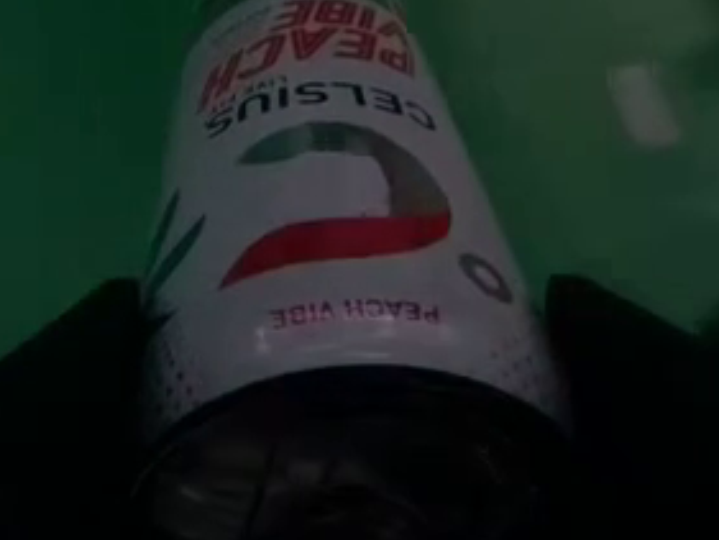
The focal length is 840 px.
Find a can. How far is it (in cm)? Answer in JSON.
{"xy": [354, 482], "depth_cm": 8.9}
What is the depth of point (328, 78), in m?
0.126
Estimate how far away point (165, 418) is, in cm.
8.8
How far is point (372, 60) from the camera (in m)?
0.132
